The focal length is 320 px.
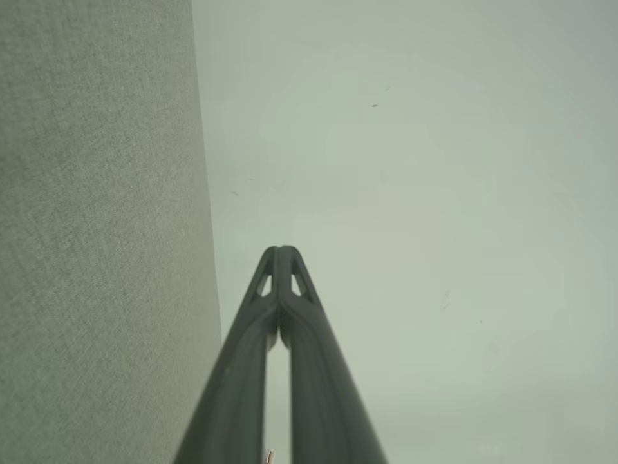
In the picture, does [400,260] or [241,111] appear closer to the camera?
[241,111]

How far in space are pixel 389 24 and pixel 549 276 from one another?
0.569m

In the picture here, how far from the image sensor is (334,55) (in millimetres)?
460

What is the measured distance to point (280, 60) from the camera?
46.1cm

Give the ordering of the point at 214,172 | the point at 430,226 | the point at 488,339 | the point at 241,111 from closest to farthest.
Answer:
the point at 241,111 < the point at 214,172 < the point at 430,226 < the point at 488,339

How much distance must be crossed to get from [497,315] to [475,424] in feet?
1.149

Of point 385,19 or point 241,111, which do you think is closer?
point 385,19

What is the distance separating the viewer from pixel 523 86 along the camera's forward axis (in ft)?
1.598

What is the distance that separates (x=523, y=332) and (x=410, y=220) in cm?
38.9

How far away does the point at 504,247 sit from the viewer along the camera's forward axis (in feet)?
2.060

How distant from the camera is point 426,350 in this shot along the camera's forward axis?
0.742m

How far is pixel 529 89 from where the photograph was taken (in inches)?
19.29

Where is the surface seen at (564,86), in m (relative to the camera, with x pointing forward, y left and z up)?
(0.488, -0.386, 0.220)

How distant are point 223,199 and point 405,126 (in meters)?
0.349

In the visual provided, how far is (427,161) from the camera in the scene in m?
0.553

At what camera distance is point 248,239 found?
0.638 metres

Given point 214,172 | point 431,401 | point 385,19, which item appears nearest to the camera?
point 385,19

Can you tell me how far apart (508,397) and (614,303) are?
12.63 inches

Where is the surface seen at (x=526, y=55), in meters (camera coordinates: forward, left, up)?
(0.466, -0.317, 0.258)

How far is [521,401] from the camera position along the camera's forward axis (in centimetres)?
81.3

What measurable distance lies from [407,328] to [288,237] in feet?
1.105

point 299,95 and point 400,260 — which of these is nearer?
point 299,95

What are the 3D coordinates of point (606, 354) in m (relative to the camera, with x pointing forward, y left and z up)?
(0.742, -0.667, -0.276)
